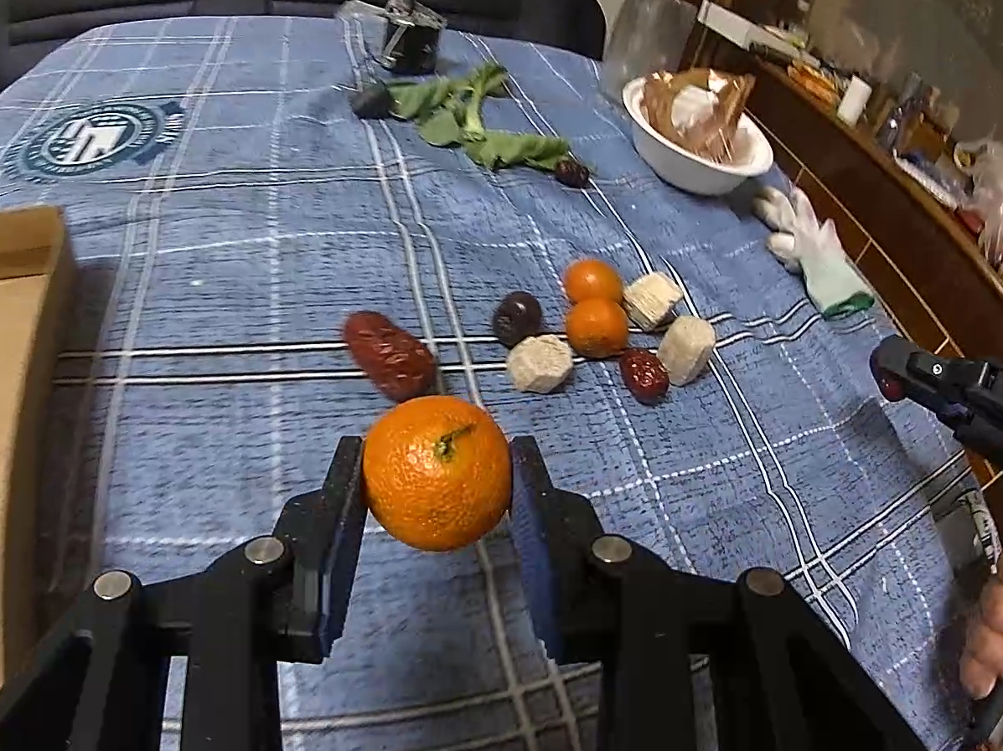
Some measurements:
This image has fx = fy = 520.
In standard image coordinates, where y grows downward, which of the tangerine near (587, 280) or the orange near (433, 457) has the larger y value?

the orange

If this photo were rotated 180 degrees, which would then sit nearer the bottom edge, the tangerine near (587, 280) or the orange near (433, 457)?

the tangerine

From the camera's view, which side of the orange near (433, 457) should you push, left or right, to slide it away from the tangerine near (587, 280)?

right

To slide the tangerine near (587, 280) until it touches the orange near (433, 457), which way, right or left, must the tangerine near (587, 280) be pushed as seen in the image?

left

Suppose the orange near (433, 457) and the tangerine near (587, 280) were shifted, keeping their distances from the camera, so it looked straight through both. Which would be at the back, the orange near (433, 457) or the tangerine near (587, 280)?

the tangerine

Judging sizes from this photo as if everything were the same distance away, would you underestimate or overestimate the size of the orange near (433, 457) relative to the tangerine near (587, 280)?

overestimate

